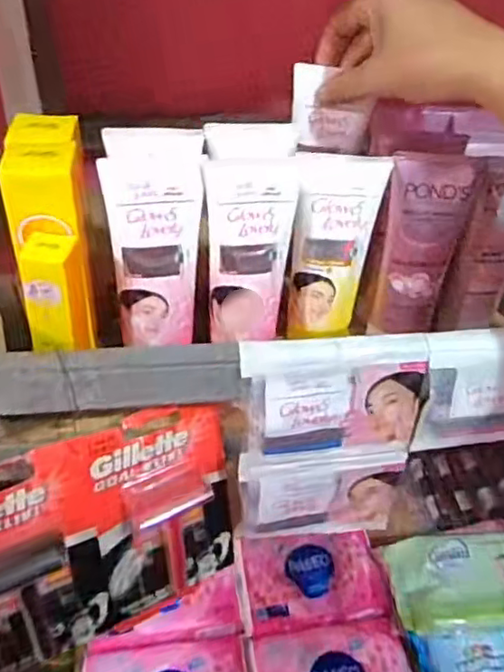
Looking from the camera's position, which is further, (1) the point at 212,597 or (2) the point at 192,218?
(1) the point at 212,597

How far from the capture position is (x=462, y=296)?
0.439m

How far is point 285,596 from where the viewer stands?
2.321ft

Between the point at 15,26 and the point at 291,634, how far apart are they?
2.068 ft

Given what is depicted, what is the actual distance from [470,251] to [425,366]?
4.28 inches

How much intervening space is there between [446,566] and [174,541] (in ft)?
1.317

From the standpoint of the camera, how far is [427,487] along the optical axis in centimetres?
82.8

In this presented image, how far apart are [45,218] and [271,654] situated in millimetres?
523

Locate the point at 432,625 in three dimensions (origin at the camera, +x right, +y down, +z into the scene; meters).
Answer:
(0.185, 0.288, 0.656)

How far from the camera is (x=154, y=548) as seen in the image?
1.336ft

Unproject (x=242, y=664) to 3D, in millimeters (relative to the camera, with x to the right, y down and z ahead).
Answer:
(-8, 324, 664)

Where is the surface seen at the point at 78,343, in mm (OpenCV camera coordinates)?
(-105, 3, 379)

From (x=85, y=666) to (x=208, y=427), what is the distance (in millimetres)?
393

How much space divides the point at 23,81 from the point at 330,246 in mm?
276

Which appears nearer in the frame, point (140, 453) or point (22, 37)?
point (140, 453)

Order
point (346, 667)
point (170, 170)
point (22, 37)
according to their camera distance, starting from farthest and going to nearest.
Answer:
point (346, 667) → point (22, 37) → point (170, 170)

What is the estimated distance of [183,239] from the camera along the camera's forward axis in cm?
36.0

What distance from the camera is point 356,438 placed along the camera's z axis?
0.388 meters

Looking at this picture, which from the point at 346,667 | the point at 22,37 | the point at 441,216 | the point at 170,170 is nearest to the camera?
the point at 170,170

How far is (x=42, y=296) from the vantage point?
352mm

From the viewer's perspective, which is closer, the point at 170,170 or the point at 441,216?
the point at 170,170

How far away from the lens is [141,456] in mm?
380

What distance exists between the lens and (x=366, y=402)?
14.48 inches
